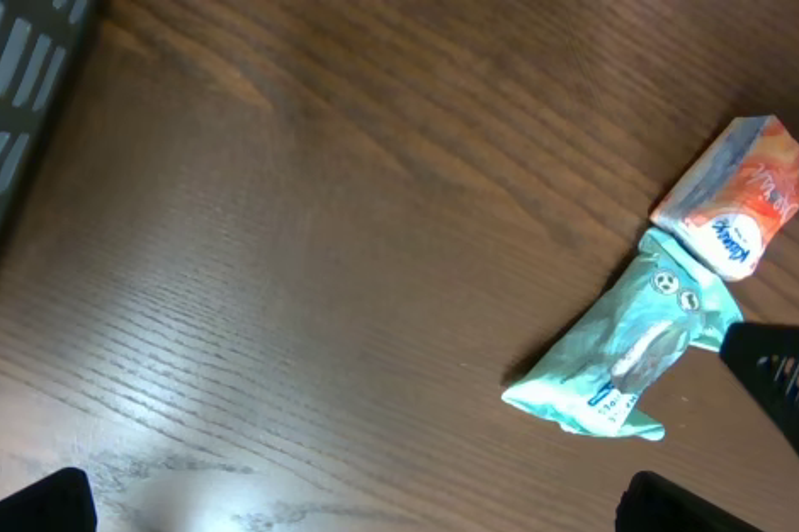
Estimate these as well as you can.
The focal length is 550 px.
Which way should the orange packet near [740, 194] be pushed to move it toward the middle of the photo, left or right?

Left.

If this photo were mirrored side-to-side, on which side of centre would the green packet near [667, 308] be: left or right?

Left.

